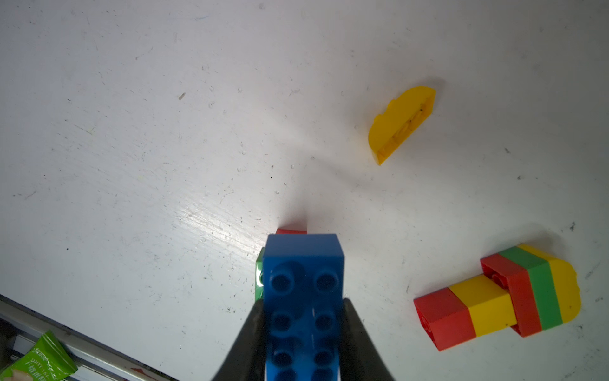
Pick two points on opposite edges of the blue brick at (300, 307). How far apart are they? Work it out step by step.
Actual size ≈ 3.0 cm
Edges: (264, 307), (341, 307)
Apparent size = 341 - 264 = 77 px
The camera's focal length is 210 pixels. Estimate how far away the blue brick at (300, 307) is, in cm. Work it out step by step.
Distance = focal length × actual size / apparent size = 210 × 3.0 / 77 = 8.2 cm
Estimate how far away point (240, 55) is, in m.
0.199
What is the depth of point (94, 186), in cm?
22.1
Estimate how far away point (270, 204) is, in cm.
22.1
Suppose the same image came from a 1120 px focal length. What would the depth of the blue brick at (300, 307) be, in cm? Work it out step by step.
Distance = focal length × actual size / apparent size = 1120 × 3.0 / 77 = 43.6 cm
